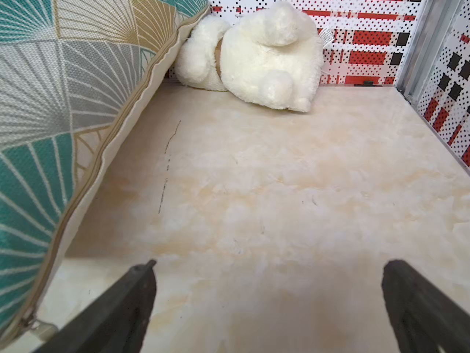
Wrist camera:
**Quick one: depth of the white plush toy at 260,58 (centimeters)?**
33.4 cm

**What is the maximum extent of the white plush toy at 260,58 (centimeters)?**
20.0 cm

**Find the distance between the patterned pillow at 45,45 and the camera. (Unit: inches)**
6.8 in

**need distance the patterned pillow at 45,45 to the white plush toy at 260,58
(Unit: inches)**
8.8 in

